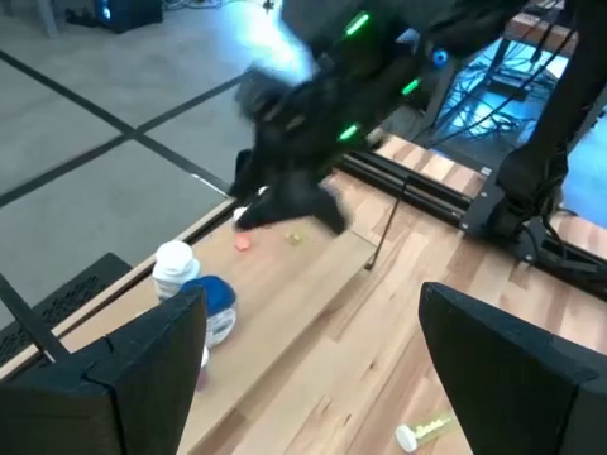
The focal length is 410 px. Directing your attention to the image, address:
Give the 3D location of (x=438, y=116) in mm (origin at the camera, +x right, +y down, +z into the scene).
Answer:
(662, -547, 2076)

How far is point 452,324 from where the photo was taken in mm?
91

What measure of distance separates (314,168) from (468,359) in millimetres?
278

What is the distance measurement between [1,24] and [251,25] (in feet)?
6.34

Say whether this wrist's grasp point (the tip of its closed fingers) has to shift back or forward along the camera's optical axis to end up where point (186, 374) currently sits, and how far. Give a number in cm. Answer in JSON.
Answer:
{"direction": "back", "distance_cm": 2.4}

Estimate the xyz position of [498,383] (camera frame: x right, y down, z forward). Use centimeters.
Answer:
(3.5, 2.8, 7.6)

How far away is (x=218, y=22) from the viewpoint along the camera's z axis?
3454 millimetres

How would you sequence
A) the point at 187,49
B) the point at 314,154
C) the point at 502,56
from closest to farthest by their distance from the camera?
1. the point at 314,154
2. the point at 502,56
3. the point at 187,49

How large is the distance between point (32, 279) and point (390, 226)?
143.3 centimetres

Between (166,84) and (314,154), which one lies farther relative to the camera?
(166,84)

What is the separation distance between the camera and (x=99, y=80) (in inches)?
101.14

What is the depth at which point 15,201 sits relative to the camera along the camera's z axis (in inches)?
69.28

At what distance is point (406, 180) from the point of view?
2.549 ft

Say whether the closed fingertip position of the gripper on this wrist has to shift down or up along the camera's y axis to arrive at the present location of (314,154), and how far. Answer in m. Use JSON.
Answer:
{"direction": "up", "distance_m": 0.081}

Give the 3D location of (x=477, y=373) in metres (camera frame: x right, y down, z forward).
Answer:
(0.034, 0.029, 0.082)

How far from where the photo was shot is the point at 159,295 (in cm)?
47.3

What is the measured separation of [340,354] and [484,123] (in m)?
2.48

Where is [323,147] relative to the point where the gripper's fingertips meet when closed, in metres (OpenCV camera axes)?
(0.013, -0.087, 0.233)

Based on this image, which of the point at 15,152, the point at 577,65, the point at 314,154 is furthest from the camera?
the point at 15,152

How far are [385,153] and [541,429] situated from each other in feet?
2.75

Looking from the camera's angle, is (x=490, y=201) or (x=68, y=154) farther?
(x=68, y=154)

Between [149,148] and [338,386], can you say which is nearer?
[338,386]

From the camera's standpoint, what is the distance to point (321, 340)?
21.38 inches

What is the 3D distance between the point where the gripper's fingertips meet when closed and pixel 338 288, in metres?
0.45

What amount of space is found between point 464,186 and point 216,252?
0.52 m

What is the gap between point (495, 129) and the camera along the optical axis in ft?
8.39

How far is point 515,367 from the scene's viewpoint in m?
0.07
